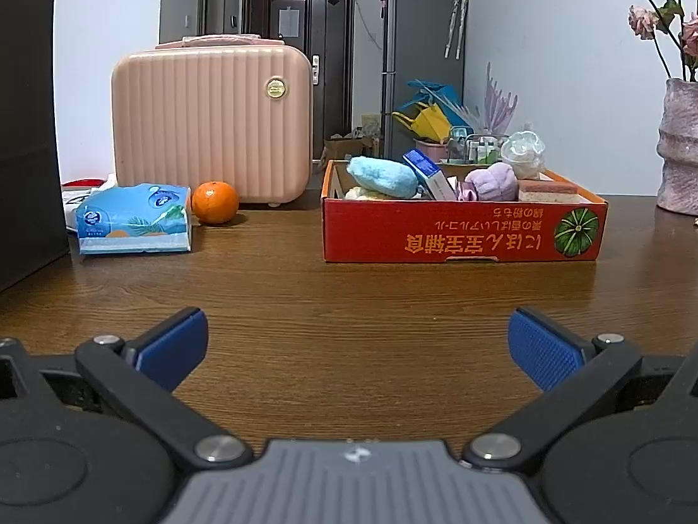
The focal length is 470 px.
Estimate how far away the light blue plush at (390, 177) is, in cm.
54.1
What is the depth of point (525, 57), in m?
2.069
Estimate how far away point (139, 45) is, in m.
2.598
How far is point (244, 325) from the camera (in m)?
0.368
